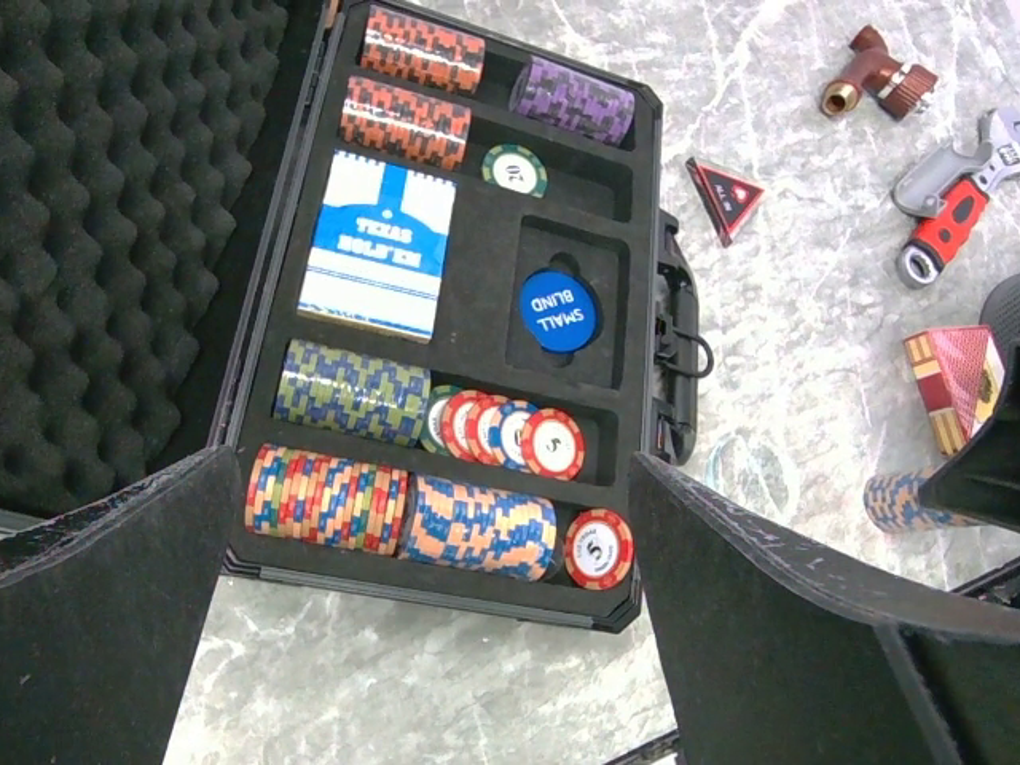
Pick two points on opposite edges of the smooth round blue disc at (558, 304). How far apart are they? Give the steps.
Actual size ≈ 4.9 cm
Edges: (558, 271), (558, 353)
Size in pixels = 353 - 271 = 82 px
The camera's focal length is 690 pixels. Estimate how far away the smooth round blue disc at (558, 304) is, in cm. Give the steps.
Depth = focal length * actual size / size in pixels = 690 * 4.9 / 82 = 41.2 cm
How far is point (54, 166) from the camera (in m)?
0.248
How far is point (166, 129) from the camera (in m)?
0.299
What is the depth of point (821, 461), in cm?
45.8
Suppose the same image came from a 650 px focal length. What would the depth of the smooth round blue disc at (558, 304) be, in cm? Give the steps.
Depth = focal length * actual size / size in pixels = 650 * 4.9 / 82 = 38.8 cm
